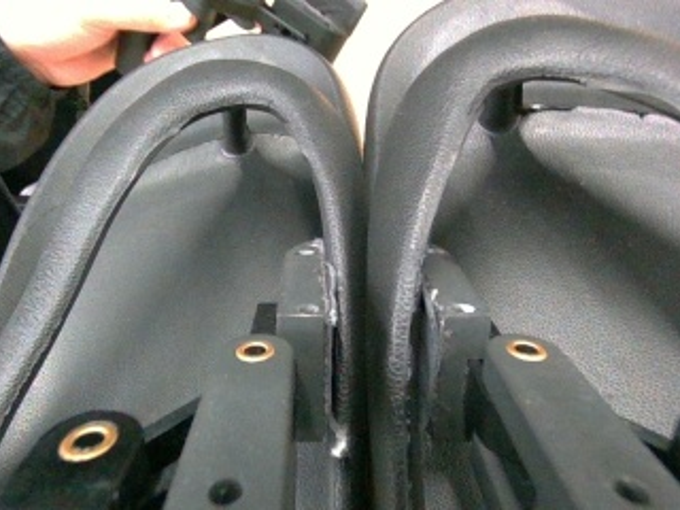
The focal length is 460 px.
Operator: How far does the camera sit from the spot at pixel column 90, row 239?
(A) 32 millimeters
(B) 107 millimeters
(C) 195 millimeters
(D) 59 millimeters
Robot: (B)
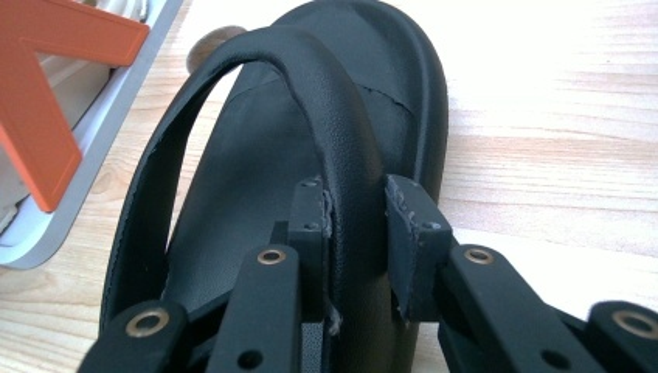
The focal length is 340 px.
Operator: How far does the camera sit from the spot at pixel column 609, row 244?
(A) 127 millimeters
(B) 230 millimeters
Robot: (A)
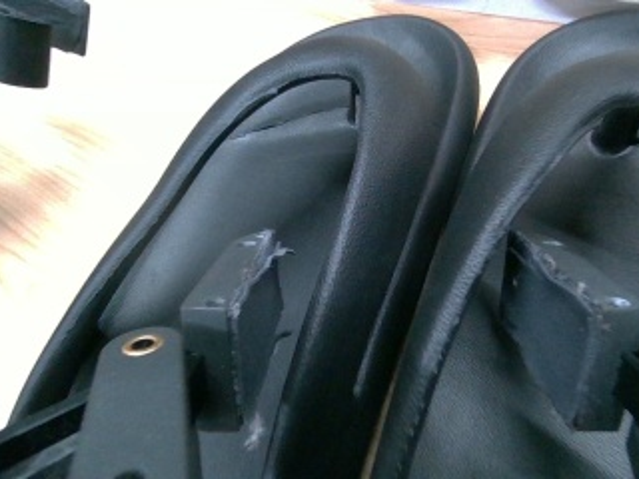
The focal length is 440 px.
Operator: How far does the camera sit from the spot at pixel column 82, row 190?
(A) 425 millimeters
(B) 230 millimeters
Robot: (B)
